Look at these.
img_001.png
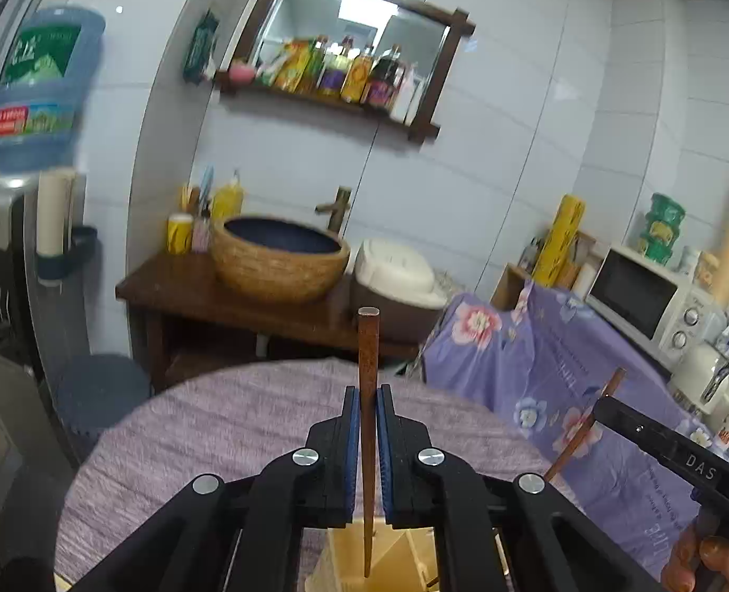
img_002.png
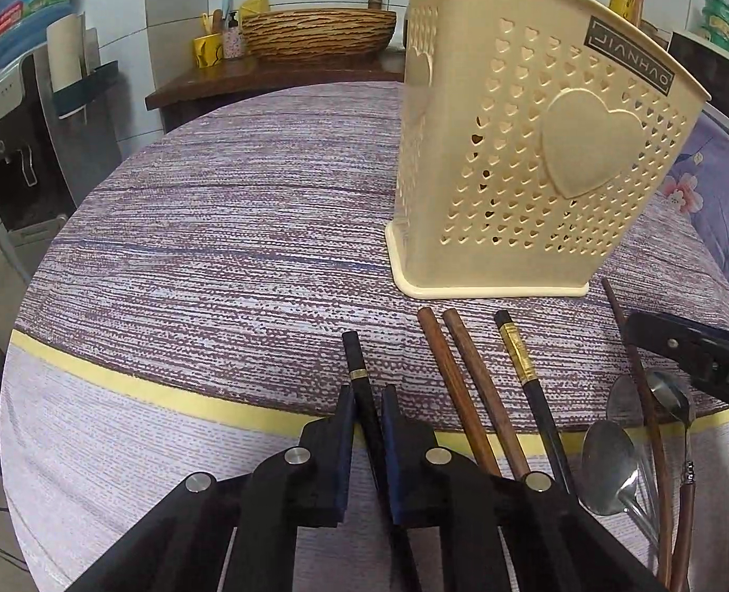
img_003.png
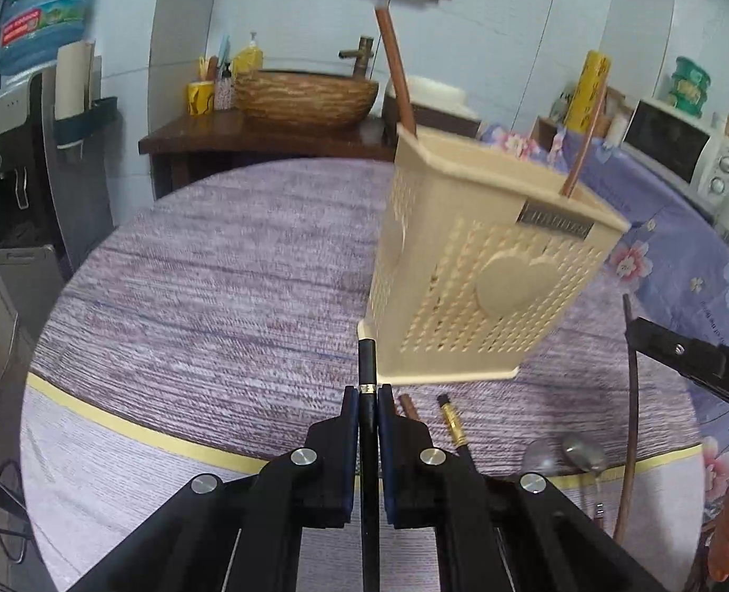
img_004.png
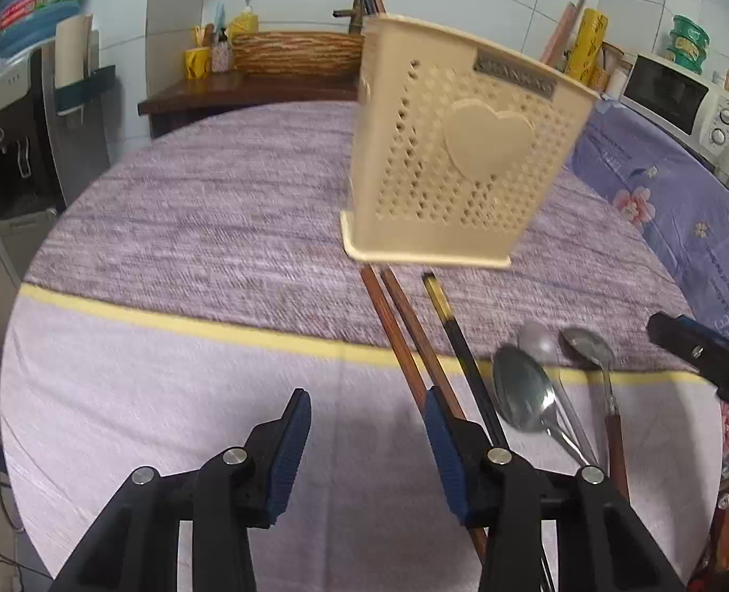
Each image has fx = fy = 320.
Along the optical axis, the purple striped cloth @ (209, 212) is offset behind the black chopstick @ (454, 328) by 51 millimetres.
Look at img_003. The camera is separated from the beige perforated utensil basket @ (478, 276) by 157 millimetres.
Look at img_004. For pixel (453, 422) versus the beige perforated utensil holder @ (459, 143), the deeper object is the beige perforated utensil holder @ (459, 143).
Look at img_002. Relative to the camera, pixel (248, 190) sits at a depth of 219 millimetres.
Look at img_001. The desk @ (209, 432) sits 380 millimetres from the camera.
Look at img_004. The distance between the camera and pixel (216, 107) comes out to 628 millimetres.
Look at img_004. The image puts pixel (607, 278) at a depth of 265 millimetres.
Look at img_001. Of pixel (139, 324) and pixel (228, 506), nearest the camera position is pixel (228, 506).
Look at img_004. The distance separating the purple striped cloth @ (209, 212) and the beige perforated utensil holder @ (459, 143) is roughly 193 millimetres.
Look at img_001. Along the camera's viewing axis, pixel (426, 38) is 863 millimetres out.
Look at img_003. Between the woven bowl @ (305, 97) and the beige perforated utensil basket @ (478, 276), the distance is 656 millimetres.
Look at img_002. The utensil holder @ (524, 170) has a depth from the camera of 106 millimetres.
